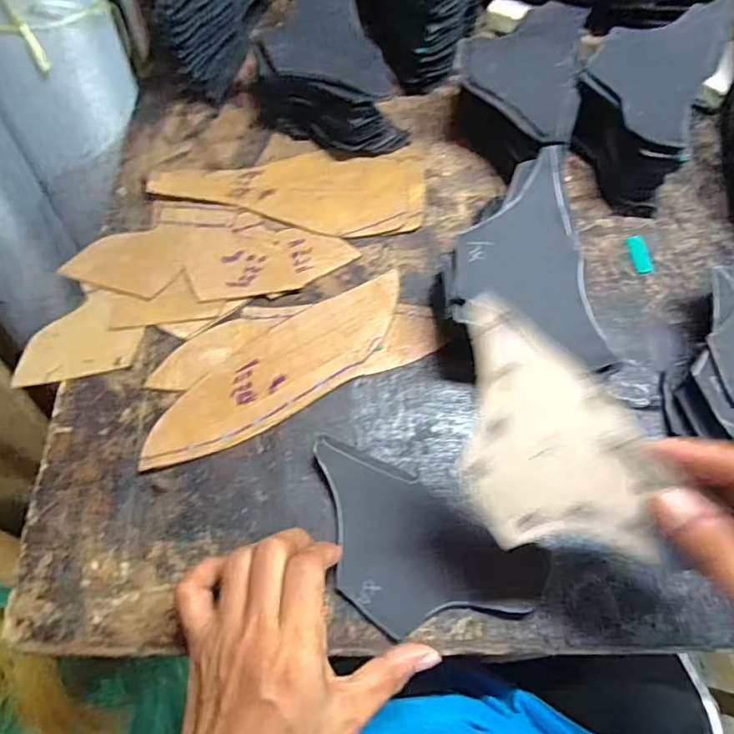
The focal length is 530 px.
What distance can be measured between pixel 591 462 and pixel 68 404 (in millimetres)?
324

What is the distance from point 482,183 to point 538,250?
130 millimetres

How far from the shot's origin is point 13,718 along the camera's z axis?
2.000 feet

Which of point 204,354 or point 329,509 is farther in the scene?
point 204,354

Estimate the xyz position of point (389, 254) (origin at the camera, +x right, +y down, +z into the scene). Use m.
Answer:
(0.018, -0.087, 0.407)

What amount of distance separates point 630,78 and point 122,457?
448 millimetres

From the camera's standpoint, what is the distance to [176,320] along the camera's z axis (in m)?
0.38

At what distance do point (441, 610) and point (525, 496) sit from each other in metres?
0.10

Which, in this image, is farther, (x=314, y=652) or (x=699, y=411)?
(x=699, y=411)

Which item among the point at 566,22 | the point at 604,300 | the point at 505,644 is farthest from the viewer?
the point at 566,22

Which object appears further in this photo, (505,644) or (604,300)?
(604,300)

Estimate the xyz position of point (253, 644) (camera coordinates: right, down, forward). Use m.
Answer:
(-0.052, 0.127, 0.242)

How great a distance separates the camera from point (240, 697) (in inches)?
9.26

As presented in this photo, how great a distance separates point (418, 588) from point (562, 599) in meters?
0.08

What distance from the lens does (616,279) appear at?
396 mm

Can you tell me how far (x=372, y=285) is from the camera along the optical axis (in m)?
0.39

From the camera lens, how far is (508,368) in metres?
0.24

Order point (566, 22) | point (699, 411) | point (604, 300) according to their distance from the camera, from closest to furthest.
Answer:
point (699, 411), point (604, 300), point (566, 22)

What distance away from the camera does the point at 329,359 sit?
1.203 feet

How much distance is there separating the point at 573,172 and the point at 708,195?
0.352 ft

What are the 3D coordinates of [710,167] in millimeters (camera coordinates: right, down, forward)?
(285, -166, 437)

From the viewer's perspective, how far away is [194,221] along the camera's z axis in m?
0.42

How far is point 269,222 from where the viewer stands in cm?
41.6
